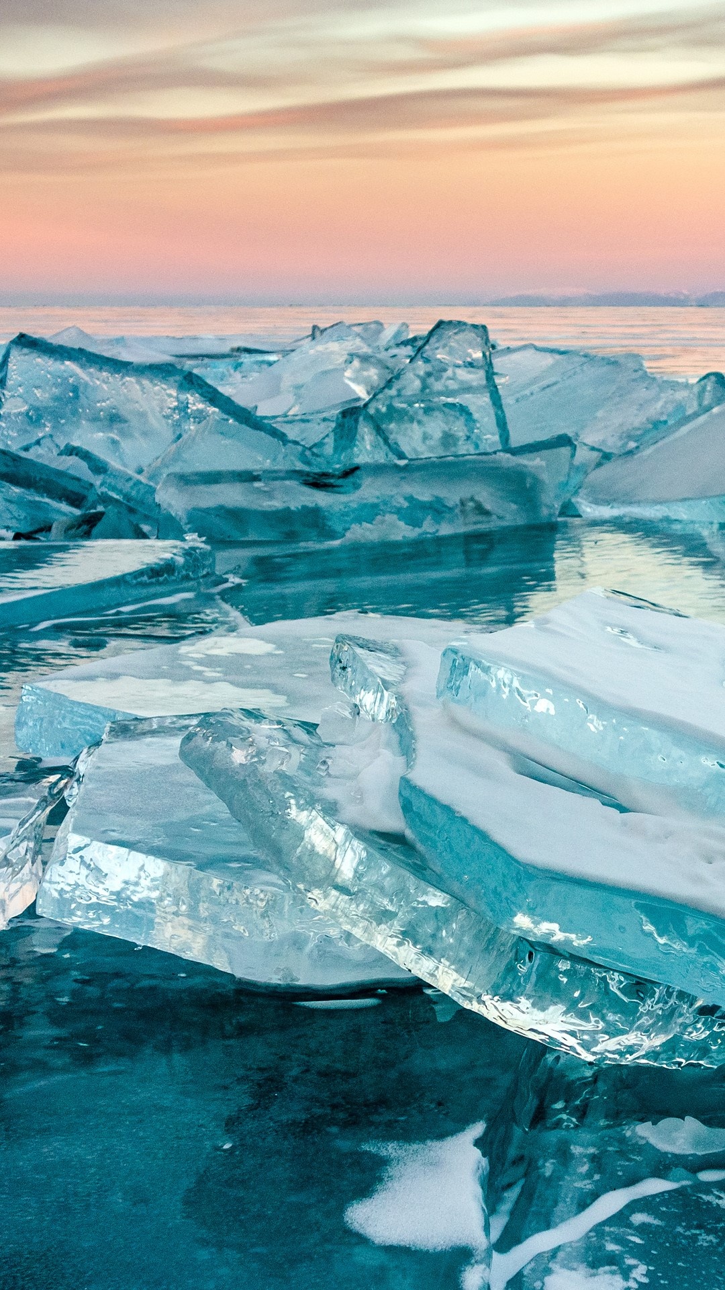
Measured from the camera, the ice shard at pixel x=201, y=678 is 432.9 centimetres away.
